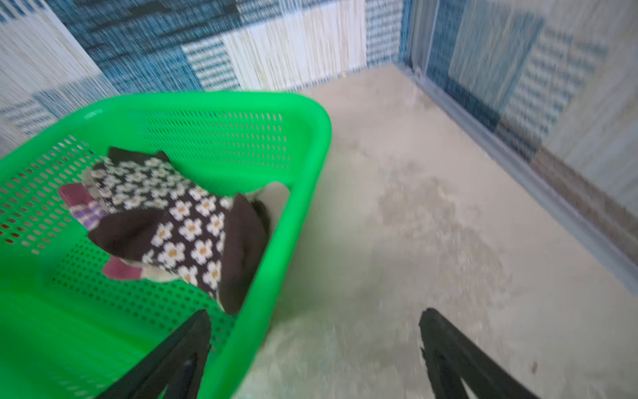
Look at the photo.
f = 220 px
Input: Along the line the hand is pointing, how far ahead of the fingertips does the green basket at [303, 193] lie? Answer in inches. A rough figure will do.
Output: 3 inches from the fingertips.
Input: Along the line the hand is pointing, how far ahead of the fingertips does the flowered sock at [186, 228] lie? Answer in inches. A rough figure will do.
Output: 4 inches from the fingertips.
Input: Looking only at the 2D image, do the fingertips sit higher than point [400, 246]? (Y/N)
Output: N.
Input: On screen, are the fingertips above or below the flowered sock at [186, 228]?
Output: The fingertips appear below the flowered sock at [186, 228] in the image.
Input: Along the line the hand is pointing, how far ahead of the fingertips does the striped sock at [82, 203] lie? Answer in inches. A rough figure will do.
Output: 7 inches from the fingertips.
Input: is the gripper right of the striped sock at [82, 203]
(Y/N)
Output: Y
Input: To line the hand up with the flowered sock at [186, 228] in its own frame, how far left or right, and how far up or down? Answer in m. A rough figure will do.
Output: The gripper should go 0.12 metres left and 0.03 metres down.
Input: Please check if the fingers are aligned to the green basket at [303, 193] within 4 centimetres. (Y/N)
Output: Y
